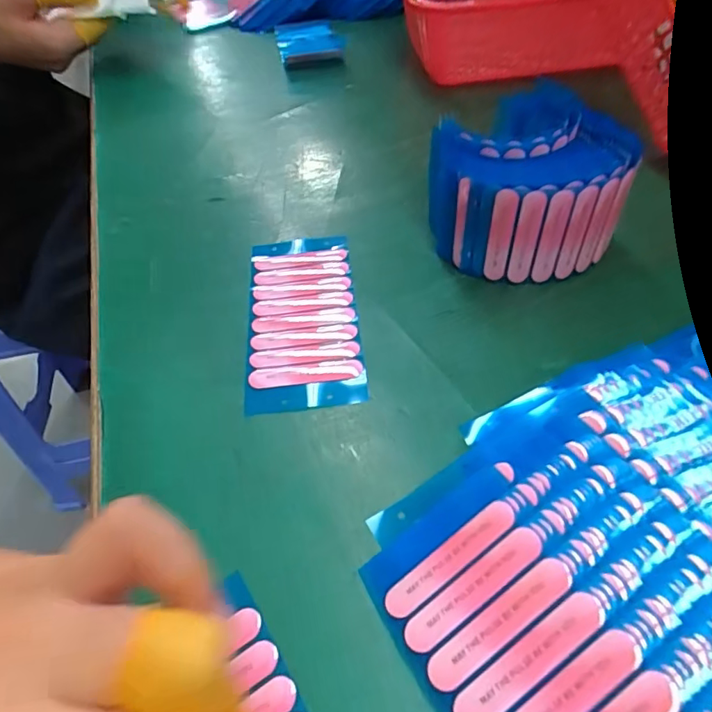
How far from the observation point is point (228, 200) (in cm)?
33.7

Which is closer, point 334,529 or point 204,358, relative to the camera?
point 334,529

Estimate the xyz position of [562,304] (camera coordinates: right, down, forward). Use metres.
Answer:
(0.102, -0.025, 0.255)

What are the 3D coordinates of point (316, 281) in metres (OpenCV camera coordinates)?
(-0.021, -0.040, 0.280)

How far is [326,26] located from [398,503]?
50.9 centimetres

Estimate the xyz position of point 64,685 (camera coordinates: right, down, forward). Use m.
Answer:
(-0.057, 0.065, 0.102)

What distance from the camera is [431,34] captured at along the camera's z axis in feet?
1.300

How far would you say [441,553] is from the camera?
170mm

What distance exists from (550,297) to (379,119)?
22.7 cm

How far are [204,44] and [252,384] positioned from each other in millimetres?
437

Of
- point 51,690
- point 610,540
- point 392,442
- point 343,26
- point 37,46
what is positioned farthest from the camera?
point 343,26

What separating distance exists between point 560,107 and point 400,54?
0.307 metres

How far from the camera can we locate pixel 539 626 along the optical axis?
0.148 meters

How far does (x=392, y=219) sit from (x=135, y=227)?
16.4 cm

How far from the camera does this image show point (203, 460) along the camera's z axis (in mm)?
209

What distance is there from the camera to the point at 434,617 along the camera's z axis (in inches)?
6.28

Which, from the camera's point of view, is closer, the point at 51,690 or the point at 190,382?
the point at 51,690

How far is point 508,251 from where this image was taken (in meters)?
0.253

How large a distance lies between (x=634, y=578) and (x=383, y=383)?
0.388 feet

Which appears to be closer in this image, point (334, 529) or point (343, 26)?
point (334, 529)

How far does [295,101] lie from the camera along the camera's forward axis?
16.91 inches

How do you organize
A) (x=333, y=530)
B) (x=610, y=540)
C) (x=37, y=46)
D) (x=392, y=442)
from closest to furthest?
(x=610, y=540)
(x=333, y=530)
(x=392, y=442)
(x=37, y=46)

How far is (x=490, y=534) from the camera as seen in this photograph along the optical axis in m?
0.167
